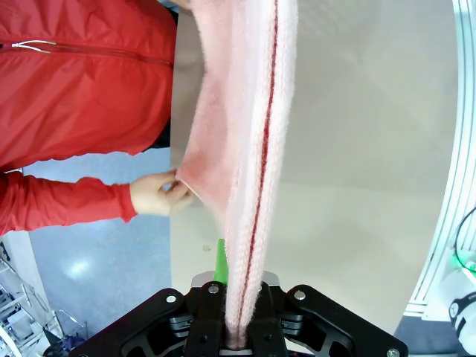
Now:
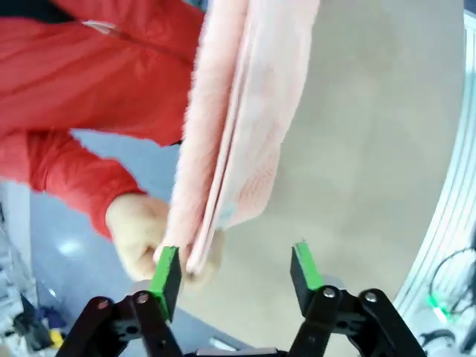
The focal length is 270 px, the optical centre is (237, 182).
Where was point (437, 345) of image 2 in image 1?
[473, 311]
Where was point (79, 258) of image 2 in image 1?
[90, 279]
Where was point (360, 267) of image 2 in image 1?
[380, 248]
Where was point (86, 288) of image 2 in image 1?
[104, 306]
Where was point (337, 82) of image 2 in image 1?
[315, 45]
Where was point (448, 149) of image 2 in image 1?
[455, 101]
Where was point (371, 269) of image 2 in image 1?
[393, 248]
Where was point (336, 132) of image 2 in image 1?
[326, 103]
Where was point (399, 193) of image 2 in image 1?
[410, 160]
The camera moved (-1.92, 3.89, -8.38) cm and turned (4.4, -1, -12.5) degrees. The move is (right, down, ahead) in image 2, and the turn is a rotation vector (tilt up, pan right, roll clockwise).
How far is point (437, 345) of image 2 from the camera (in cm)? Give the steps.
Match in image 1: (473, 311)
Lens distortion: too large to triangulate
Depth by eye ≈ 44.4 cm
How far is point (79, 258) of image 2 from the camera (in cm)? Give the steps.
Match in image 1: (90, 279)
Lens distortion: too large to triangulate
Depth by eye ≈ 233.9 cm
